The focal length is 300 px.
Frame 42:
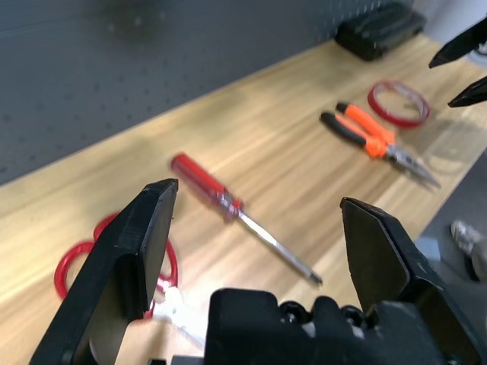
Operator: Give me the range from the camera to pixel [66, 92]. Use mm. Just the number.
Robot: 253
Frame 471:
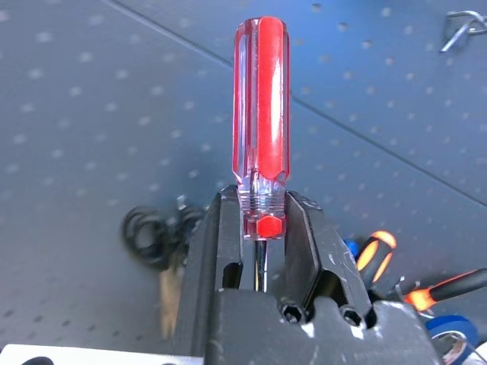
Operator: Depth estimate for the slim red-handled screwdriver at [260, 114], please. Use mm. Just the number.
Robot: 116
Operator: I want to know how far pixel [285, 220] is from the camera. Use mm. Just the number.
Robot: 117
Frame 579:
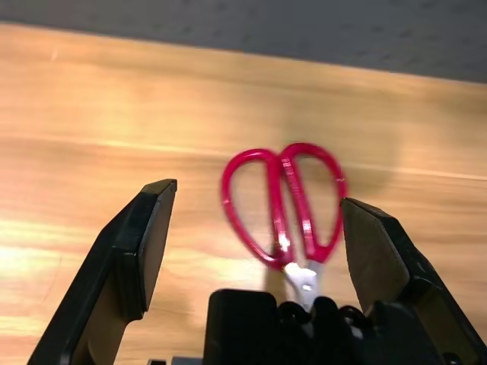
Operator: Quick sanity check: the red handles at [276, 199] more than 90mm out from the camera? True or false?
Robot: True.
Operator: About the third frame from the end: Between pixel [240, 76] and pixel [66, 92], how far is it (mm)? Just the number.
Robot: 222
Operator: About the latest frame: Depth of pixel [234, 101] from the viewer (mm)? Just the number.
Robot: 238
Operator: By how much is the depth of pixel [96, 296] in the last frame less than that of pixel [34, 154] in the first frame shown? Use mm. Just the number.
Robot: 200
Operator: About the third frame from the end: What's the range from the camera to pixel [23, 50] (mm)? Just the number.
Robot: 212
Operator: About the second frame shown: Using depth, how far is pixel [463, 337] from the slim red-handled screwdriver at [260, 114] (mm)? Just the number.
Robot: 450
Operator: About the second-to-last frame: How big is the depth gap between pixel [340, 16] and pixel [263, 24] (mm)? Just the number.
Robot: 99
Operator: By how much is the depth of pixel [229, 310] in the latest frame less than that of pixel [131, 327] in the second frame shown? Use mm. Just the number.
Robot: 240
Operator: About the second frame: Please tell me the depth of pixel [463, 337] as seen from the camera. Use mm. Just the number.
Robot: 386
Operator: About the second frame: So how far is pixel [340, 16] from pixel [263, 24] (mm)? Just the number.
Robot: 132
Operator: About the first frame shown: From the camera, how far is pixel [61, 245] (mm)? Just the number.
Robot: 259
